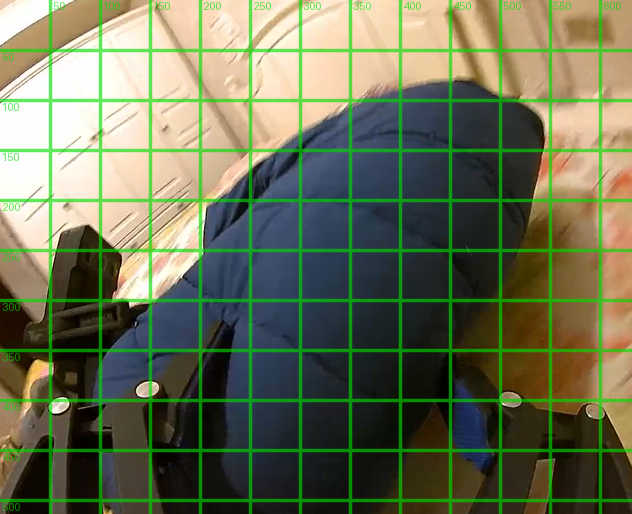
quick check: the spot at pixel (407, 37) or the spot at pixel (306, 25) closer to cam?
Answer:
the spot at pixel (407, 37)
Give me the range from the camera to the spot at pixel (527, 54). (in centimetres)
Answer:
72.9 cm
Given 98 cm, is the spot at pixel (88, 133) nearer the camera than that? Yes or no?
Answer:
no
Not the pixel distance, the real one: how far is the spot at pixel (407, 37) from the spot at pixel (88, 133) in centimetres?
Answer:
196.6 cm
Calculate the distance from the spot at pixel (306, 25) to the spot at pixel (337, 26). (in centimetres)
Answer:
16.8 cm
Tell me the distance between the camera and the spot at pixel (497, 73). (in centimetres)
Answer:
82.9 cm
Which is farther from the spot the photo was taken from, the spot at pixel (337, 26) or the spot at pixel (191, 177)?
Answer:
the spot at pixel (191, 177)
